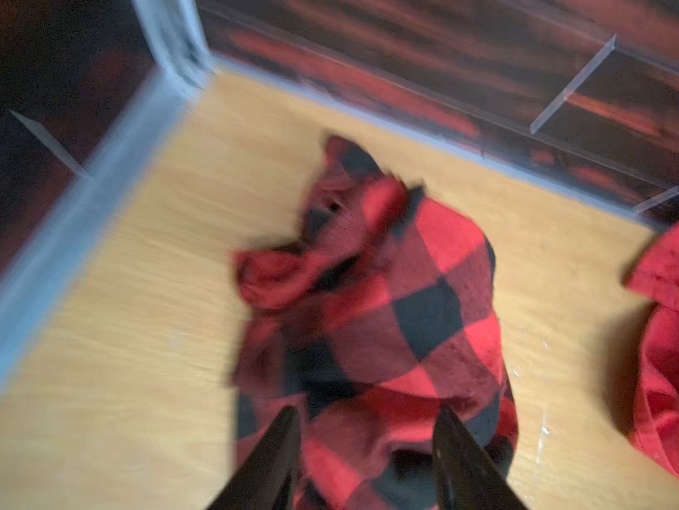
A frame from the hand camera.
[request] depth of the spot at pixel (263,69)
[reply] 14.5 inches
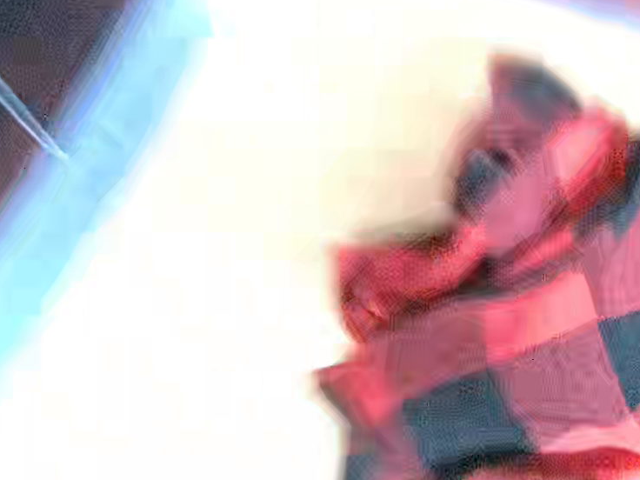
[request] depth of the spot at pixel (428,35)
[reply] 15.6 inches
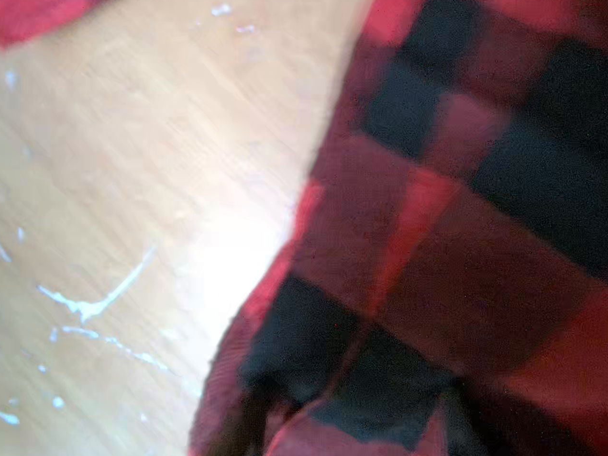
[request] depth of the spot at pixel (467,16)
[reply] 3.1 inches
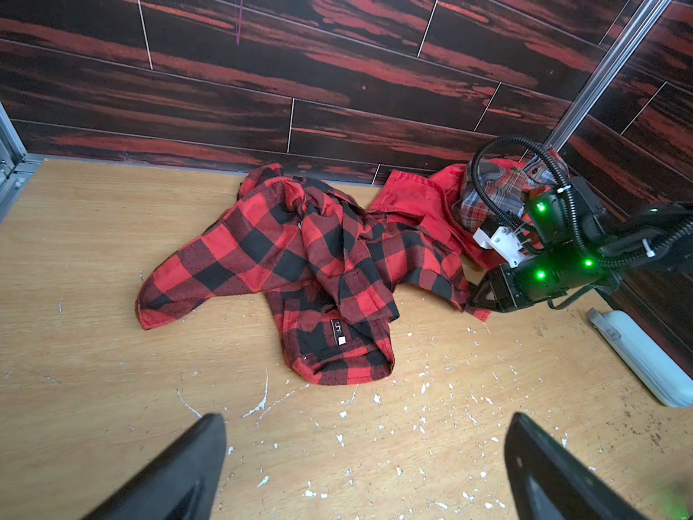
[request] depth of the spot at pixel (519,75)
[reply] 25.0 inches
